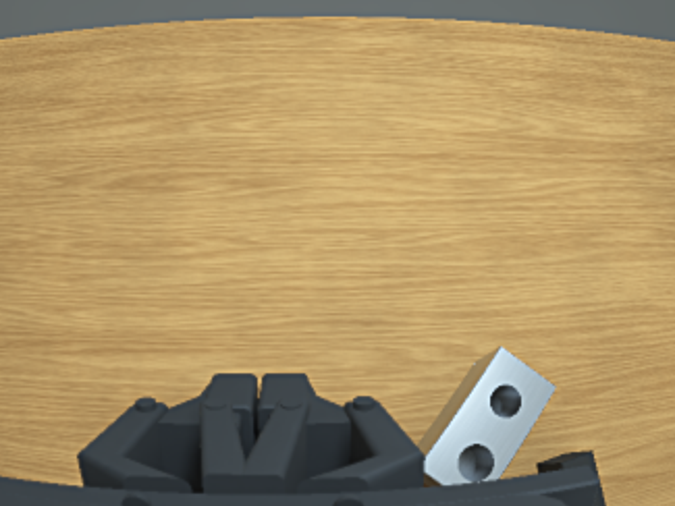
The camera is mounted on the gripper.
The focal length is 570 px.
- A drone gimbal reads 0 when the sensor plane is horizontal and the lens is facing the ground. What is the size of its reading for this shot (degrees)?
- roughly 21 deg
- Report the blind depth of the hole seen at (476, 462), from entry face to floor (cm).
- roughly 3 cm
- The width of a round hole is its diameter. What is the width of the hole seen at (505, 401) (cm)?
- roughly 2 cm
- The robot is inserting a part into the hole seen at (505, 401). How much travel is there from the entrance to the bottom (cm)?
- roughly 3 cm
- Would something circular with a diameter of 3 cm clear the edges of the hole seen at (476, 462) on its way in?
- no
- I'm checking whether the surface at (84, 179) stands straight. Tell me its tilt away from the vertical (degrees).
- roughly 90 deg
